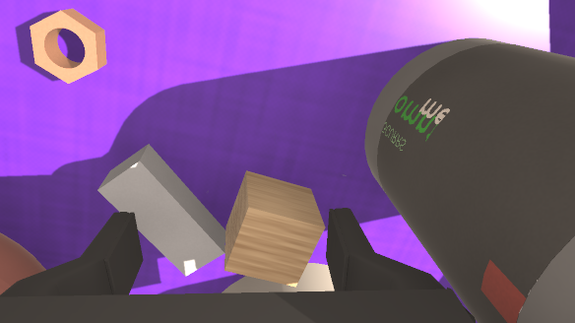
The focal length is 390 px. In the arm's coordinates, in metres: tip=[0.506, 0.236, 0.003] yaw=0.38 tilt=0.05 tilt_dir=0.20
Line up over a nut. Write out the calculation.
Nut: pixel (53, 53)
Spot straight below the gripper: (233, 200)
Offset right in the picture ≈ -0.056 m
Offset up in the picture ≈ 0.061 m
Picture right, in the arm's axes = (cos(yaw), sin(yaw)) = (cos(0.38), sin(0.38)) = (0.929, 0.371)
Picture up, in the arm's axes = (-sin(yaw), cos(yaw)) = (-0.371, 0.929)
Move = offset right × picture right + offset up × picture up = -0.056 × (0.929, 0.371) + 0.061 × (-0.371, 0.929) = (-0.075, 0.036) m
Target = tip + move = (0.506, 0.236) + (-0.075, 0.036) = (0.431, 0.272) m
Length of the move = √((-0.075)² + 0.036²) = 0.083 m
Lined up already (within 0.02 m)? 0.083 ≥ 0.02, so no
